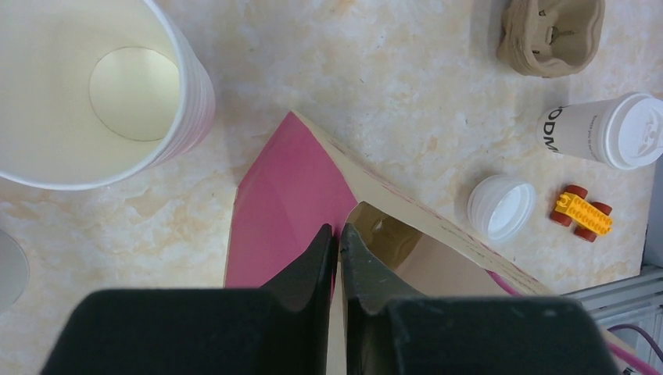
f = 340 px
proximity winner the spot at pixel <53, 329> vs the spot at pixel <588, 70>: the spot at pixel <53, 329>
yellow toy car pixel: <582, 215>
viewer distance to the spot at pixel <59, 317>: 36.5cm
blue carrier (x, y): blue carrier not visible
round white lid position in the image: <502, 207>
